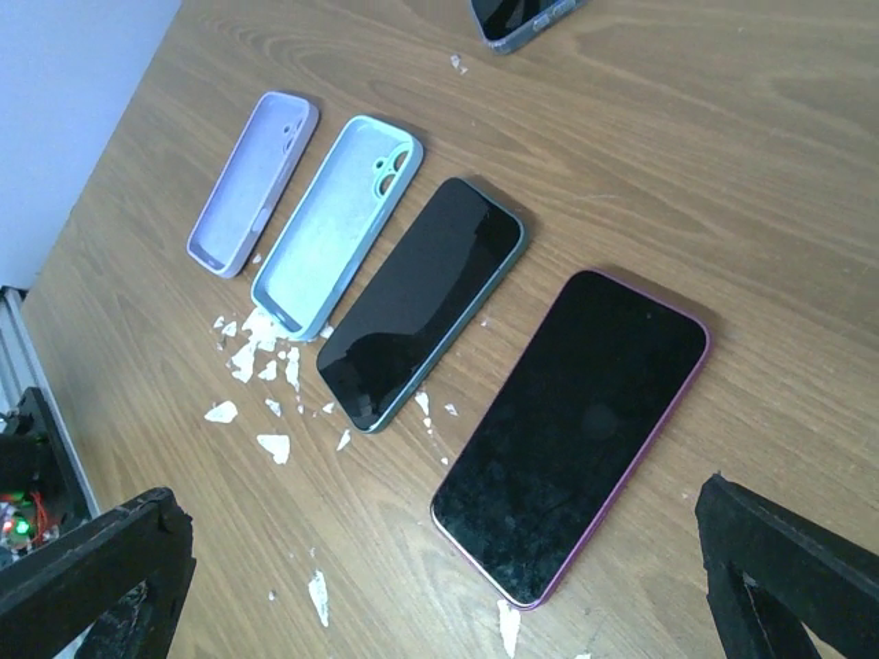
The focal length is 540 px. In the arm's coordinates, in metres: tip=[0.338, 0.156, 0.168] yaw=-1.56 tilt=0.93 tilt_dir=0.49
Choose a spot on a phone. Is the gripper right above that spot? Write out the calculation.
Phone: pixel (462, 243)
Where the gripper would land: (645, 514)
Error right in the image ≈ -0.076 m
Error up in the image ≈ 0.142 m
Image right, in the arm's axes = (cos(yaw), sin(yaw)) = (cos(-1.56), sin(-1.56)) = (0.011, -1.000)
Image up, in the arm's axes = (-sin(yaw), cos(yaw)) = (1.000, 0.011)
Move = error right × image right + error up × image up = -0.076 × (0.011, -1.000) + 0.142 × (1.000, 0.011) = (0.141, 0.078) m
Goal = tip + move = (0.338, 0.156) + (0.141, 0.078) = (0.479, 0.234) m
Length of the move = √(0.141² + 0.078²) = 0.161 m
Lined up (within 0.02 m)? 0.161 ≥ 0.02, so no
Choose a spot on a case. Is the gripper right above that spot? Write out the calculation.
Case: pixel (279, 129)
Where the gripper would land: (645, 514)
Error right in the image ≈ -0.243 m
Error up in the image ≈ 0.295 m
Image right, in the arm's axes = (cos(yaw), sin(yaw)) = (cos(-1.56), sin(-1.56)) = (0.011, -1.000)
Image up, in the arm's axes = (-sin(yaw), cos(yaw)) = (1.000, 0.011)
Move = error right × image right + error up × image up = -0.243 × (0.011, -1.000) + 0.295 × (1.000, 0.011) = (0.292, 0.246) m
Goal = tip + move = (0.338, 0.156) + (0.292, 0.246) = (0.630, 0.402) m
Length of the move = √(0.292² + 0.246²) = 0.382 m
Lined up (within 0.02 m)? 0.382 ≥ 0.02, so no
